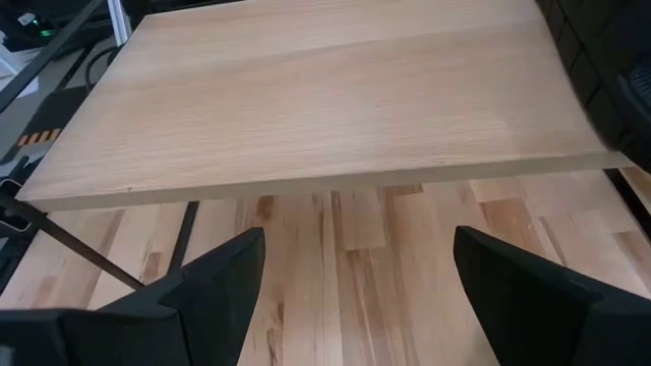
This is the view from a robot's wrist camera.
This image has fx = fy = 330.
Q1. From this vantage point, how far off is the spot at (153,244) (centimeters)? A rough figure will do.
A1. Looks like 32 cm.

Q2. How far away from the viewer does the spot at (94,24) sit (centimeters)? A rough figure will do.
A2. Depth: 65 cm.

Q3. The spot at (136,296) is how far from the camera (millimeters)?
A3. 63 mm or so.

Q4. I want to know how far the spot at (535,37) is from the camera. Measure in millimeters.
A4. Somewhere near 194 mm.

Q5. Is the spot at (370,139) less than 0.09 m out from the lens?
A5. No.

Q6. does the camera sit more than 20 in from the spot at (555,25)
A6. No.

